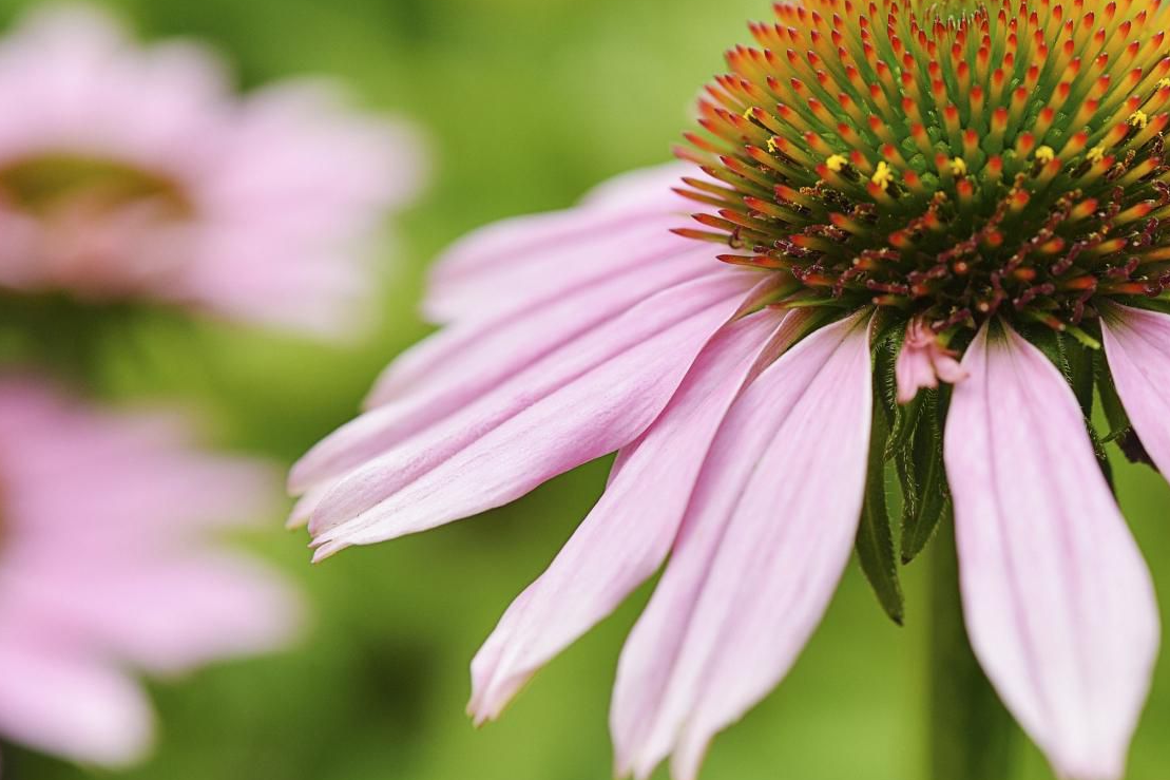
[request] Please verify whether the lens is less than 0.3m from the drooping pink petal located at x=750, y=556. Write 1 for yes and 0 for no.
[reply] 1
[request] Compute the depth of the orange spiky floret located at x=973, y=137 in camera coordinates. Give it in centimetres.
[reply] Roughly 21.5cm.
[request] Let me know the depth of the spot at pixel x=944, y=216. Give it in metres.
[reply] Close to 0.213m.
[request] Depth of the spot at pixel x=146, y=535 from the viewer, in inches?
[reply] Looks like 12.4in.
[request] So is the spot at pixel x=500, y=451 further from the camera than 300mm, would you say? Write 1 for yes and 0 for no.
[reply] 0
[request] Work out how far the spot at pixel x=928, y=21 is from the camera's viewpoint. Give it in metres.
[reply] The camera is 0.223m from the spot at pixel x=928, y=21.
